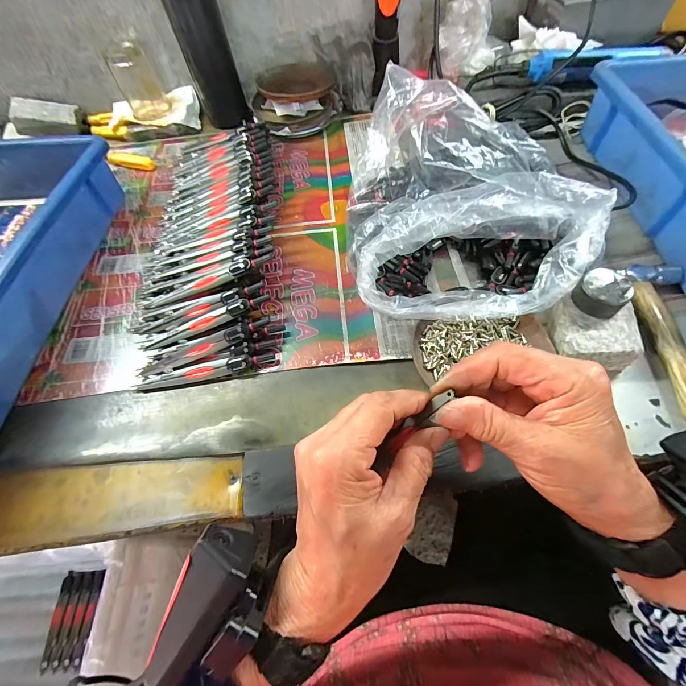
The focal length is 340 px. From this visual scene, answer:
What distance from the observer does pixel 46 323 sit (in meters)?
0.349

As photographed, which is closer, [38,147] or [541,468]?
[541,468]

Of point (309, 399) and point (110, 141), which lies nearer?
point (309, 399)

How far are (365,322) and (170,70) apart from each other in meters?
0.528

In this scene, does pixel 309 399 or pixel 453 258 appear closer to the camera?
pixel 309 399

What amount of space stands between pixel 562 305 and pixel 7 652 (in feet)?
2.896

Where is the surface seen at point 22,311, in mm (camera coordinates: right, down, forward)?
(-295, -29, 316)

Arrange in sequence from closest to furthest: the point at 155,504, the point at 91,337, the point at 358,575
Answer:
the point at 358,575, the point at 155,504, the point at 91,337

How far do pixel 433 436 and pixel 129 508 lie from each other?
23.5 cm

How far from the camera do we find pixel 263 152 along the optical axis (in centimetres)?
42.7

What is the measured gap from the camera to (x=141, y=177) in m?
0.482

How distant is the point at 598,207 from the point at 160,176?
0.524 m

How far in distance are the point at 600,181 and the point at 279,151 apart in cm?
41.7

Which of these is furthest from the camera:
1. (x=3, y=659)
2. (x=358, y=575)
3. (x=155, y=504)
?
(x=3, y=659)

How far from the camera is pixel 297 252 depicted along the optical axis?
388 millimetres

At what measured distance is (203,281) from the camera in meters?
0.338

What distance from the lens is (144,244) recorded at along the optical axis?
0.412m

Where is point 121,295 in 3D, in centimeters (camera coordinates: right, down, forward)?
(-24.2, -5.2, 37.5)

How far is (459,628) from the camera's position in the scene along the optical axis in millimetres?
279

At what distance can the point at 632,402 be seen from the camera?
0.931ft

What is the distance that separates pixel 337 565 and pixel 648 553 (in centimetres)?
15.6

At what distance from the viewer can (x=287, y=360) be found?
0.318 metres

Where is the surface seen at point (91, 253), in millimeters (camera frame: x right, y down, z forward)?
(-295, -105, 402)
